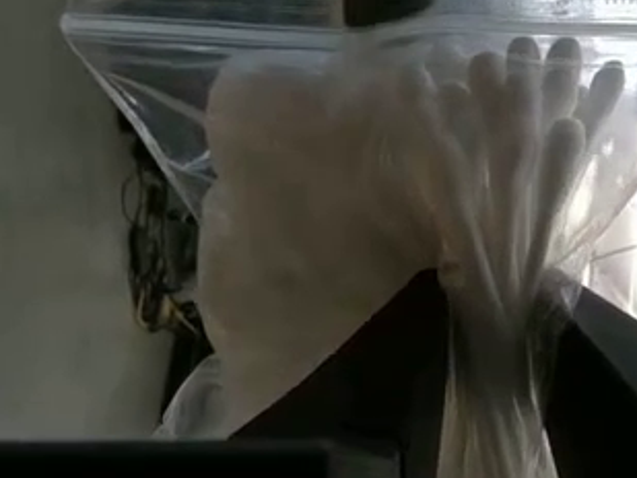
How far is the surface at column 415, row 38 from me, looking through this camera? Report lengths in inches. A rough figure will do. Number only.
4
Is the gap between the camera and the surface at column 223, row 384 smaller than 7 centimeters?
Nope
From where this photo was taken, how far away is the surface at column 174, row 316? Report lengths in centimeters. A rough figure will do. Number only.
325
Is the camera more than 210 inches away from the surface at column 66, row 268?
Nope
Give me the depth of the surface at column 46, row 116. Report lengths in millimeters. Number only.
2277
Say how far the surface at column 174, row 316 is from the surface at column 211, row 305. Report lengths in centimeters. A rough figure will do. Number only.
320
